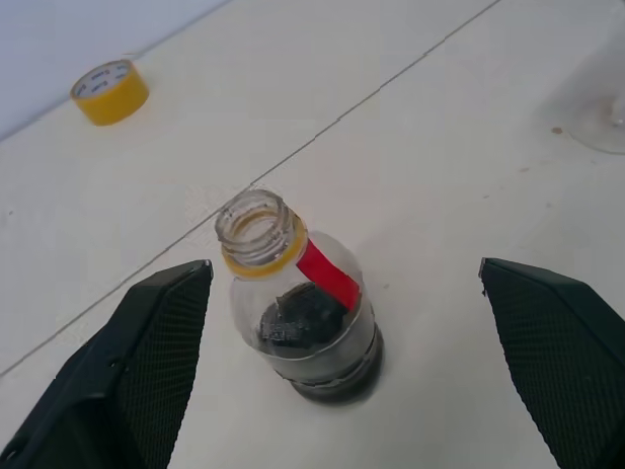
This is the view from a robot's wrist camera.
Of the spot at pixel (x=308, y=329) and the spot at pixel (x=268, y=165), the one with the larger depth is the spot at pixel (x=268, y=165).
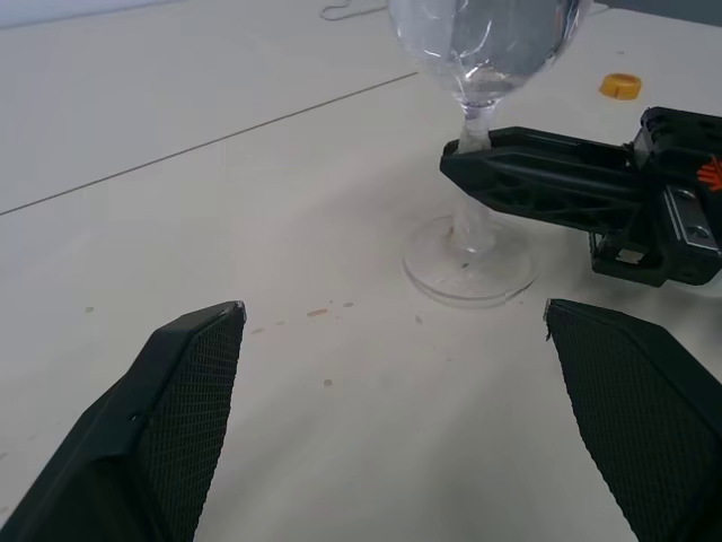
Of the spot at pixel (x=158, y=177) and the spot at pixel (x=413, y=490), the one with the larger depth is the spot at pixel (x=158, y=177).
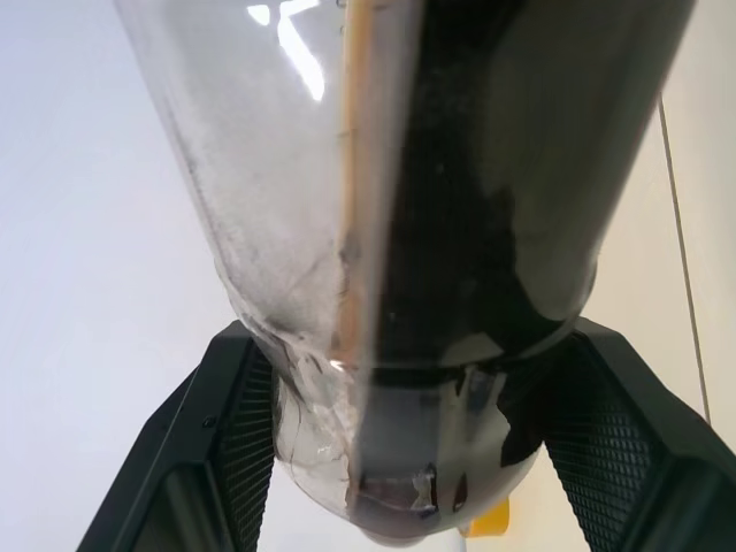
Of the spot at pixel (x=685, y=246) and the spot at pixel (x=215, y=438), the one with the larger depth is the spot at pixel (x=685, y=246).
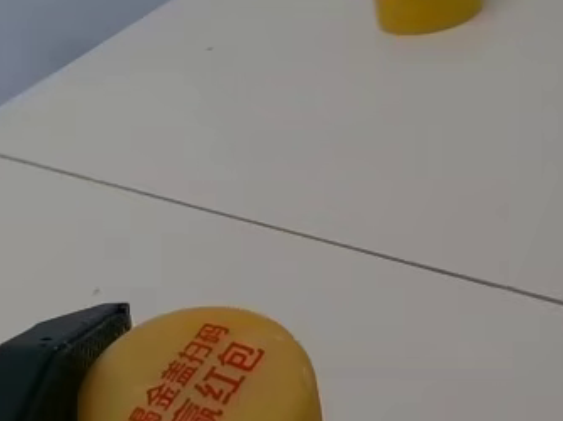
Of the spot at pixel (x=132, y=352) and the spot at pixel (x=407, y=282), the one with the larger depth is the spot at pixel (x=407, y=282).
